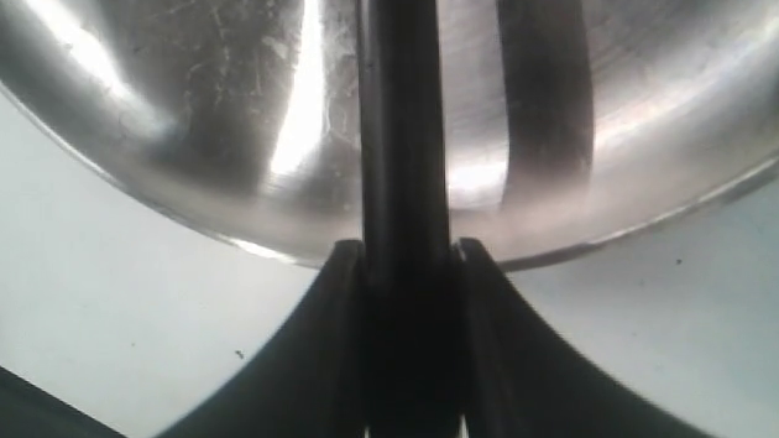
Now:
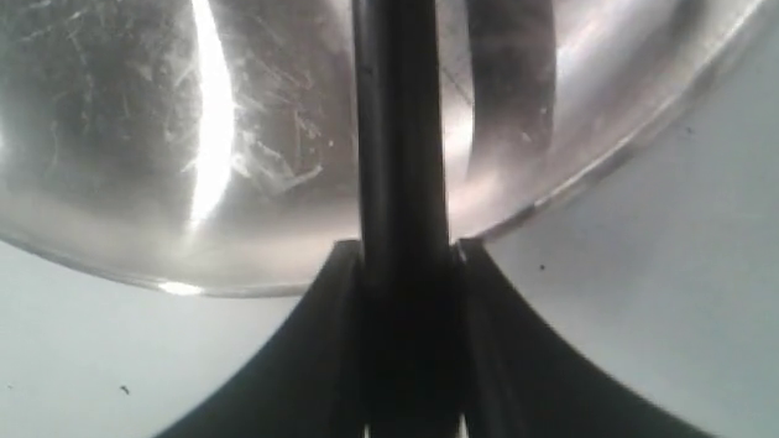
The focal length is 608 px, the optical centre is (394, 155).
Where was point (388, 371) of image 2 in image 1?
moved
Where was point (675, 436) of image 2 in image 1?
on the gripper
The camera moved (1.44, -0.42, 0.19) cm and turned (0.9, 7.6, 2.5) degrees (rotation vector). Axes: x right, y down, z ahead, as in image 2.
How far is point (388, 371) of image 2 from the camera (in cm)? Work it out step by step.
Match in image 1: it moved, so can't triangulate
Depth by eye ≈ 10.0 cm
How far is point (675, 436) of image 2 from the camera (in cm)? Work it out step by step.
Match in image 1: it moves with the camera, so can't triangulate
Depth by eye ≈ 6.3 cm
